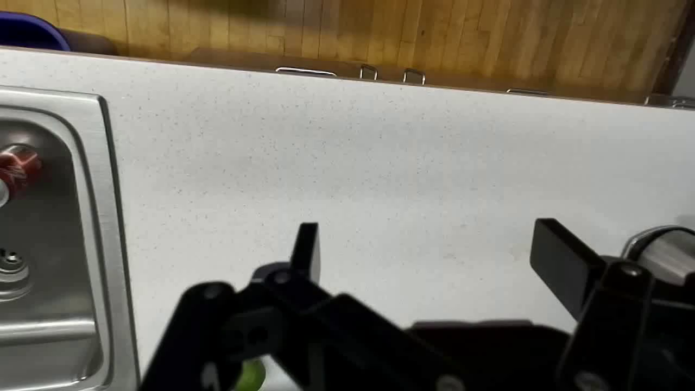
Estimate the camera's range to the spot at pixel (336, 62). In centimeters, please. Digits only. 137.7
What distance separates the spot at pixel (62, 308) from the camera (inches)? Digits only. 27.1
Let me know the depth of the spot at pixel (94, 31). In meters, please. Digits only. 1.164
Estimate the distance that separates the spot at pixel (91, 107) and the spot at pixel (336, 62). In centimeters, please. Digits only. 100.1
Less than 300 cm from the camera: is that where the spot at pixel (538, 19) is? yes
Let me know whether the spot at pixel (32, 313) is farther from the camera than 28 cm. yes
